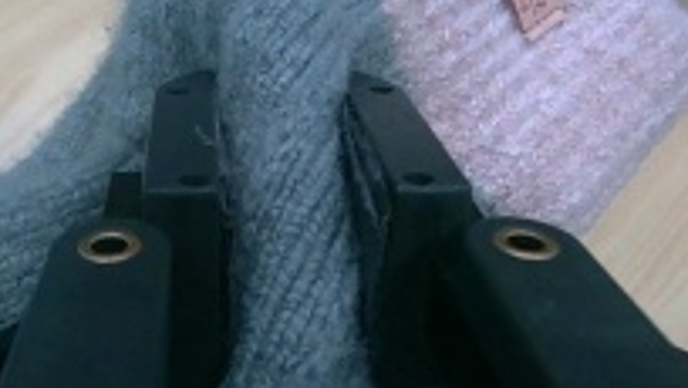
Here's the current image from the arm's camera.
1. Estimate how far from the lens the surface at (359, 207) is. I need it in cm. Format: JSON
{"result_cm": 9.3}
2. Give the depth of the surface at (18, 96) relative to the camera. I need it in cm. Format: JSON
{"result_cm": 26.3}
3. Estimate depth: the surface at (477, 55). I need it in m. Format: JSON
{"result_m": 0.130}
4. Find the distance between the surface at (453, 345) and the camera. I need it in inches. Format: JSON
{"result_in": 3.1}
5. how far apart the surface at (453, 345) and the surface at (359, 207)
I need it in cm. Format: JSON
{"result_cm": 2.1}
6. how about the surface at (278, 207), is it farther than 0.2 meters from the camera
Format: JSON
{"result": false}
